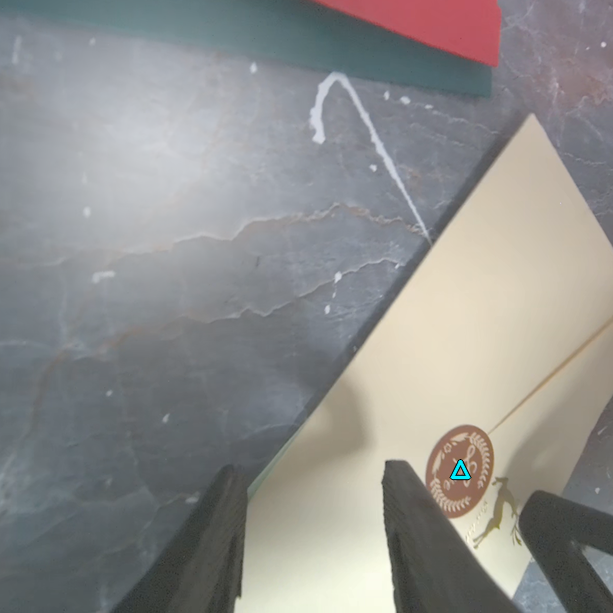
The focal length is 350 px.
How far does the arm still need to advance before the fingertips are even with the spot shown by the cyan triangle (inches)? Approximately 0.9 inches.
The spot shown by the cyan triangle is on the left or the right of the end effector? Right.
